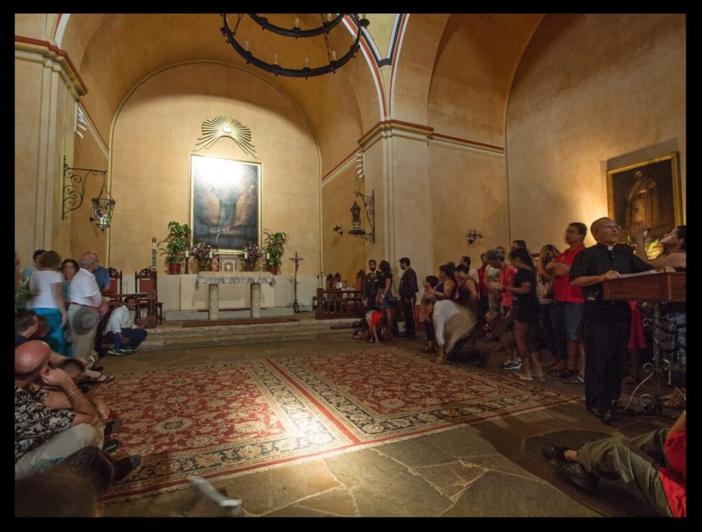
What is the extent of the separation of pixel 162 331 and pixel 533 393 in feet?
20.5

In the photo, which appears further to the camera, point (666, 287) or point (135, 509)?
point (666, 287)

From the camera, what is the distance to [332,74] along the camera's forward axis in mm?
10266

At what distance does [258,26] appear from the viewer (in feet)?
32.1

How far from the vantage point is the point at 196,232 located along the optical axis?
10.8 metres

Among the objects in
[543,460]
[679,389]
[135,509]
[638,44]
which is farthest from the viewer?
[638,44]

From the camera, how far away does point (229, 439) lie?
2570 mm

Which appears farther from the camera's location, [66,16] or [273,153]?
[273,153]

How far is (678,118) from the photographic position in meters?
6.51

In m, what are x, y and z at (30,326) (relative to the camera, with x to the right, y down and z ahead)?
(-2.15, 0.41, 2.33)

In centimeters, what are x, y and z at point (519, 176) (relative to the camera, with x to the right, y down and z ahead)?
(474, -251, 977)

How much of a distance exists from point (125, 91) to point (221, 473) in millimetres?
11789

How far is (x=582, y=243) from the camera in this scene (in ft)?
12.6

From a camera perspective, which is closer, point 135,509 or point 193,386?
point 135,509

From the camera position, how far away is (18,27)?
5605 mm

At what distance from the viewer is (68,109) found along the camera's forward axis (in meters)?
6.38

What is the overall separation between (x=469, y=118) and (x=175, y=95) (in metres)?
9.05

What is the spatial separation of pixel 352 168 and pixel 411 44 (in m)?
3.47

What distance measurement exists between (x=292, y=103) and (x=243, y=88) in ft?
5.60

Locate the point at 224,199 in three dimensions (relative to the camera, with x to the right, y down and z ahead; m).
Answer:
(-4.09, -2.16, 11.27)

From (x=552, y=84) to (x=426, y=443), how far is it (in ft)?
32.0

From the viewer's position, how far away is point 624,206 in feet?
23.7

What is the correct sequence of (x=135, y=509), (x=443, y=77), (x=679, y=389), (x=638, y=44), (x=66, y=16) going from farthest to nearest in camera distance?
(x=443, y=77) → (x=638, y=44) → (x=66, y=16) → (x=679, y=389) → (x=135, y=509)
